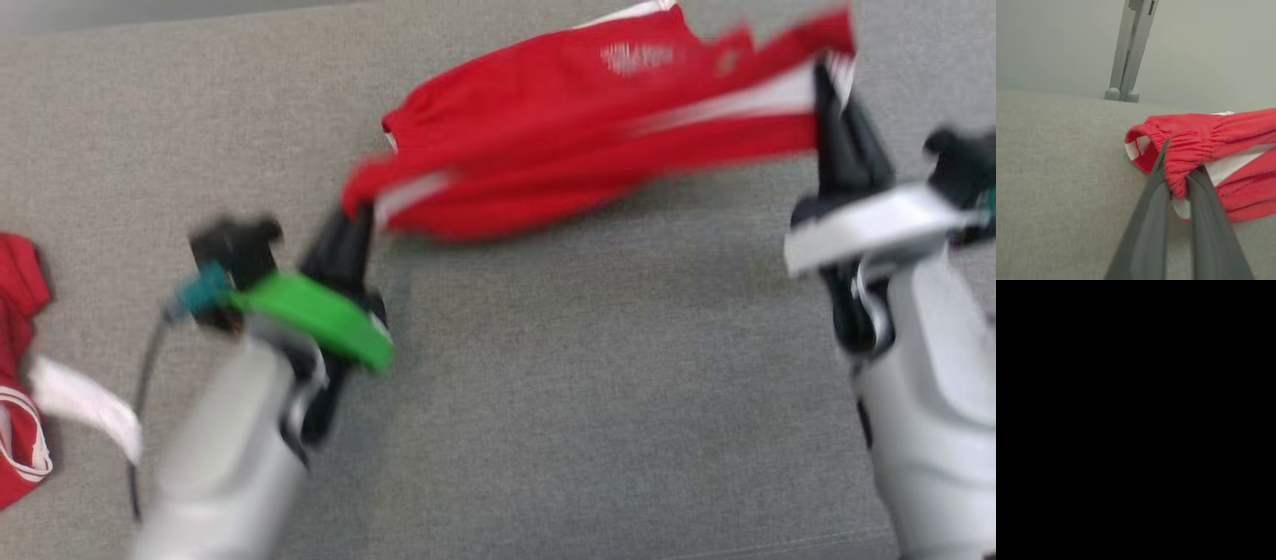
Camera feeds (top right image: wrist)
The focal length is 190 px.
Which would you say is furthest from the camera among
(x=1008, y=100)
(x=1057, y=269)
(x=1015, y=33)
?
(x=1015, y=33)

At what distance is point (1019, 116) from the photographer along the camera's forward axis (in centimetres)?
23.5

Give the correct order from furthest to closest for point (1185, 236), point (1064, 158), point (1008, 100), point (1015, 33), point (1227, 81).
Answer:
point (1227, 81) > point (1015, 33) > point (1008, 100) > point (1064, 158) > point (1185, 236)

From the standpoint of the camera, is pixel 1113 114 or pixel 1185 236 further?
pixel 1113 114

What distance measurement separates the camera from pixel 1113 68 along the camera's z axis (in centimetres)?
55.8

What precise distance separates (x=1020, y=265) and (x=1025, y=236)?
19 millimetres

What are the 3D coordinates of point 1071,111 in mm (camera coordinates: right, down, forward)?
(-81, -37, 264)

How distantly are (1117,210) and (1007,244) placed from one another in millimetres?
76

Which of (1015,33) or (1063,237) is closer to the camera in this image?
(1063,237)

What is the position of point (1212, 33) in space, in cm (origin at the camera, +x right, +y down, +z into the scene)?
(23.5, -33.2, 54.1)

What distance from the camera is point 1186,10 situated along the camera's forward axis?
1.588 feet

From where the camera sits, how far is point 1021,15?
1.413ft

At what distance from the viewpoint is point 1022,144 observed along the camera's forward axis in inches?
8.05

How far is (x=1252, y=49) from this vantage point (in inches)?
23.91

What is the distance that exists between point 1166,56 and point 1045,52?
12.60 inches

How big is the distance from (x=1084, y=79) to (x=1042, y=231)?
1.569 ft

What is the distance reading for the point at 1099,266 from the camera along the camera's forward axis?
0.140m

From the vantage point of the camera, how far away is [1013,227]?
149 millimetres

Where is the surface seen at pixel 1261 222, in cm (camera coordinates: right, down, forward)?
(14.0, 9.4, 19.1)

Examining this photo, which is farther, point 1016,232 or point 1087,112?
point 1087,112

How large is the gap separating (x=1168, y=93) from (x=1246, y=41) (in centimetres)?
32.2

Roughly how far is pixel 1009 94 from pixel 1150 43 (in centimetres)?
39.4

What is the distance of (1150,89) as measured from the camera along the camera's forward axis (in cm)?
63.4
